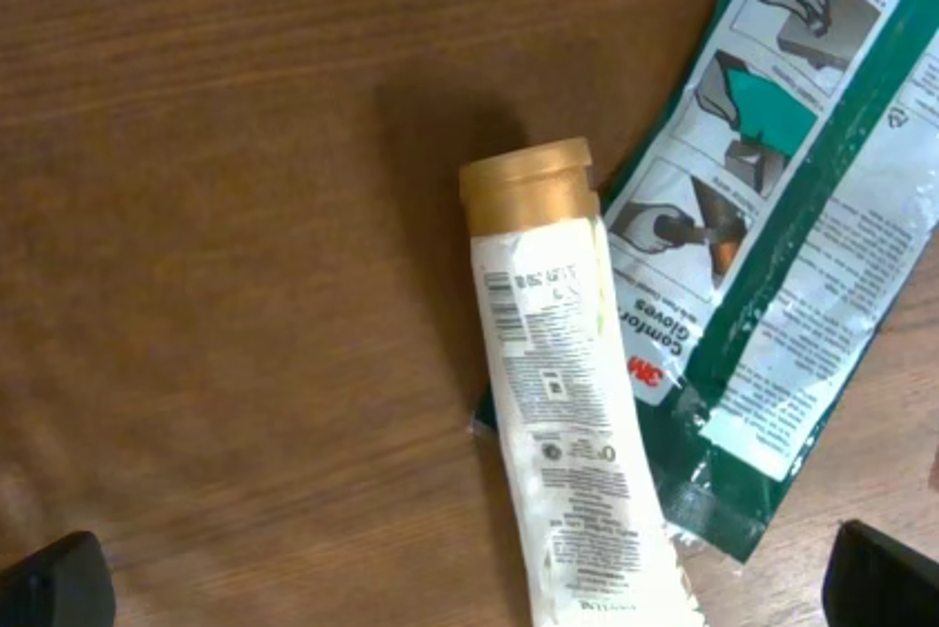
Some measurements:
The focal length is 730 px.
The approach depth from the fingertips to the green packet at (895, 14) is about 24.1 centimetres.
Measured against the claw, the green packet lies right.
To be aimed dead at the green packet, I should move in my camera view up.
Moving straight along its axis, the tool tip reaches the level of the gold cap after 16.3 centimetres.
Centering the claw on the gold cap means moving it 1.8 centimetres right and 0.3 centimetres up.
